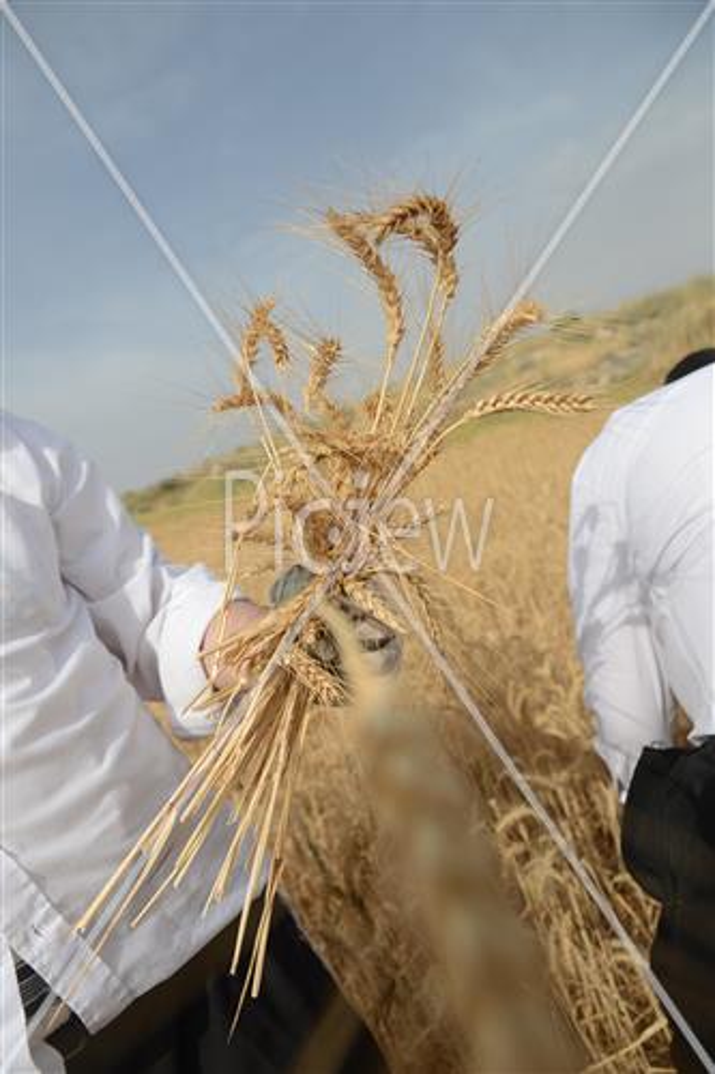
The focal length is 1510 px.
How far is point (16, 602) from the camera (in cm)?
117.9
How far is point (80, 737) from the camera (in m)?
1.183
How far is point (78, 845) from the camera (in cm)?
116.7
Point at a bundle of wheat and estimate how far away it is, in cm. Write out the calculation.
Position in the image: (331, 542)
Edge pixels: (99, 941), (447, 207)
Span in the image = √((447 - 99)² + (941 - 207)²) = 812 px
Physical span ≈ 61.0 cm
Depth = focal length · physical span / span in the image = 1510 · 61.0 / 812 = 113.4 cm
